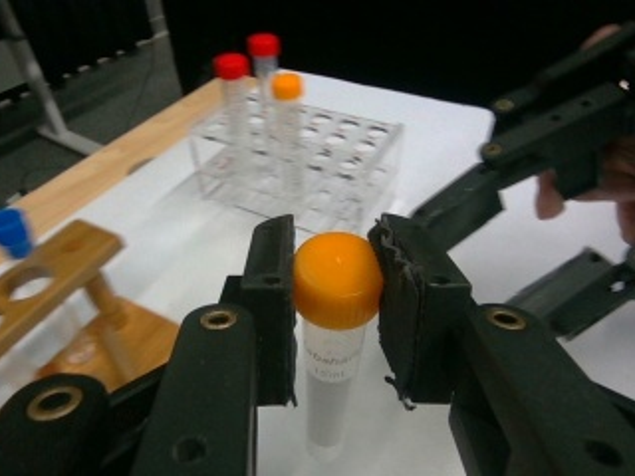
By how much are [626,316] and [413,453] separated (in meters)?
0.18

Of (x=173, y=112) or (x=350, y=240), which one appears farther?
(x=173, y=112)

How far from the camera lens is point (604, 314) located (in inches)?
5.37

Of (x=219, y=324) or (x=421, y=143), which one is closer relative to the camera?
(x=219, y=324)

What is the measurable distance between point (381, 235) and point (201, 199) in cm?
31.3

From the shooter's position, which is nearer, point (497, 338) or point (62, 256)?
point (497, 338)

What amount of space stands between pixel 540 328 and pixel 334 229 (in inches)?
11.23

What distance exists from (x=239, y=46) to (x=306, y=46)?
354 millimetres

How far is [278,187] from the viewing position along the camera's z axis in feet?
1.14

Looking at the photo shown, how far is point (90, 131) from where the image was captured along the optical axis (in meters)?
1.69

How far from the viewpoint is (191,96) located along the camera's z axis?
586mm

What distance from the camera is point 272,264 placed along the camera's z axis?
0.08m

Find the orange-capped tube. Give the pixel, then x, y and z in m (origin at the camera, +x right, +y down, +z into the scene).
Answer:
(332, 338), at (0.003, 0.023, 0.101)

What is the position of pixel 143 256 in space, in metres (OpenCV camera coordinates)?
(-0.138, 0.015, 0.334)

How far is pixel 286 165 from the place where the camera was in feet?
1.06

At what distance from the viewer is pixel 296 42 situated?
124.4cm

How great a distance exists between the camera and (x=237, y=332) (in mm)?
67

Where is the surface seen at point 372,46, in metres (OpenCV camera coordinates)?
(0.131, -0.466, 1.051)
